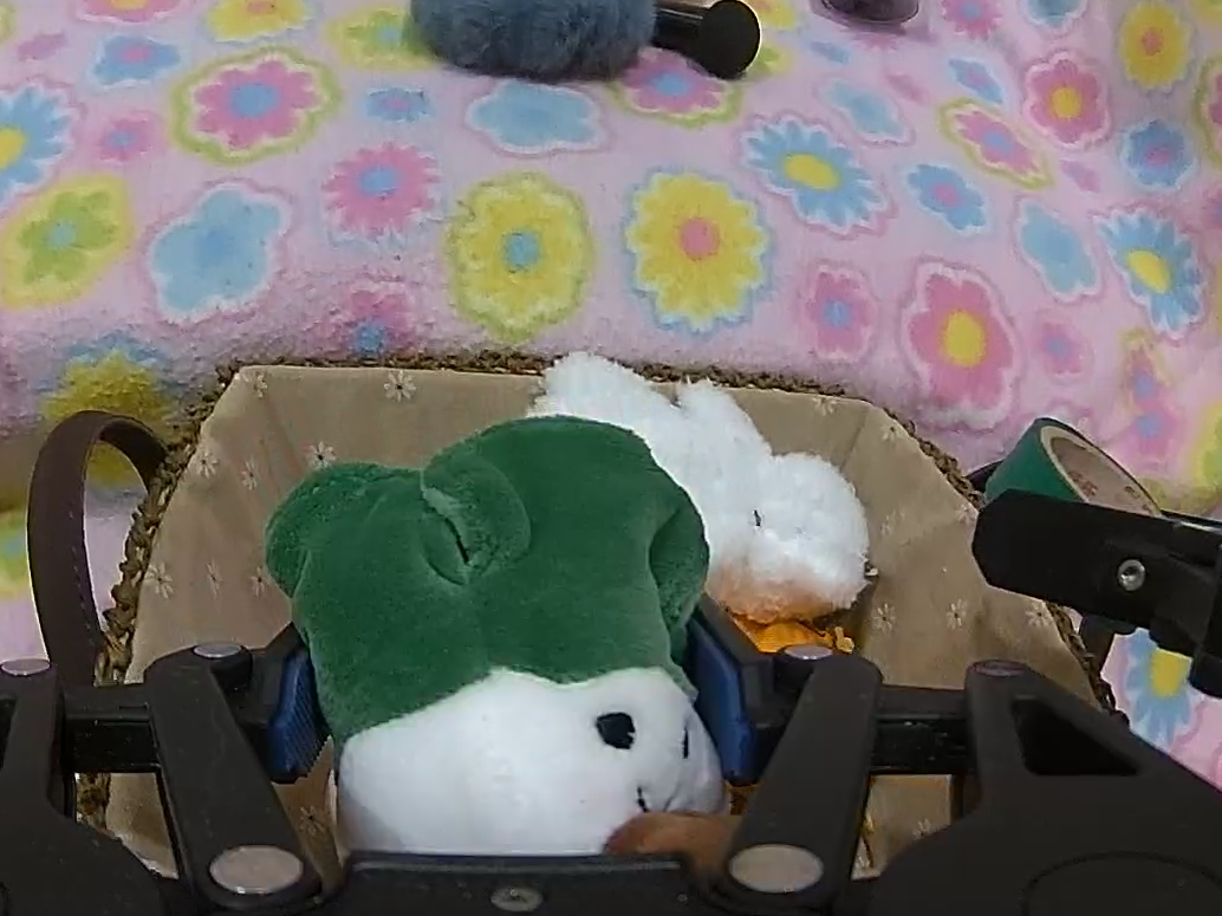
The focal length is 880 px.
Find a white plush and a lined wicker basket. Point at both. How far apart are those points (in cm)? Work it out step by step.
White plush: pixel (749, 486), depth ~ 25.4 cm
Lined wicker basket: pixel (300, 415), depth ~ 26.6 cm
Gap in the image plane ~ 13.7 cm
Depth gap = 26.6 - 25.4 = 1.2 cm
Distance = sqrt(gap in the image plane**2 + depth gap**2) = sqrt(13.7**2 + 1.2**2) = 13.8 cm
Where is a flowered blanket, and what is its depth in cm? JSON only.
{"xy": [277, 167], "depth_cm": 29.9}
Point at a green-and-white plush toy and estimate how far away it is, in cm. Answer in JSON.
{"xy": [501, 580], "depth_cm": 10.8}
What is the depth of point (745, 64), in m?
0.394
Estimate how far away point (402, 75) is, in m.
0.354
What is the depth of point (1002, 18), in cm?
45.7
